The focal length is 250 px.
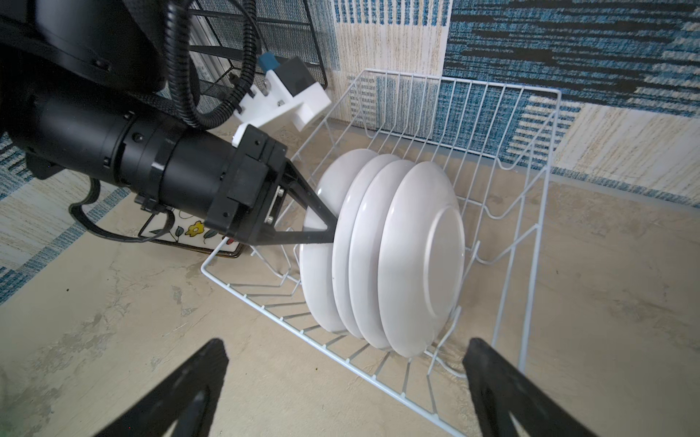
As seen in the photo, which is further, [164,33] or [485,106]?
[485,106]

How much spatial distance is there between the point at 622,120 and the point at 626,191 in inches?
4.64

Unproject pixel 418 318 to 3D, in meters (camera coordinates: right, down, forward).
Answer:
(0.069, 0.091, 0.234)

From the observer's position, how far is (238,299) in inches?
15.53

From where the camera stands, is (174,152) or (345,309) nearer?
(174,152)

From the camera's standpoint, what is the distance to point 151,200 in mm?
159

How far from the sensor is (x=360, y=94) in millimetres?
547

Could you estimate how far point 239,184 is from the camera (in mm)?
157

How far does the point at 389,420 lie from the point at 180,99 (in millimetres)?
348

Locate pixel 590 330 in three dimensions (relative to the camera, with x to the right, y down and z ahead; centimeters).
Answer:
(30.2, 13.1, 30.3)

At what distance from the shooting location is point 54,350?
39.7 centimetres

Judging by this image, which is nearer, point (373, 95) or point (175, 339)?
point (175, 339)

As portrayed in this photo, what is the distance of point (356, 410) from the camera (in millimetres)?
295

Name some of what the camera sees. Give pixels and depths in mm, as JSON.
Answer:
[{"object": "square flowered plate", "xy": [190, 230], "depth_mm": 444}]

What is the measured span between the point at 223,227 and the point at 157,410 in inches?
4.18

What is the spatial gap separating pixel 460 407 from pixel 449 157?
38.3 cm

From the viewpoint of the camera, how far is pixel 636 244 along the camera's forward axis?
0.349 metres

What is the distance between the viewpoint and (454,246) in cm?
26.5
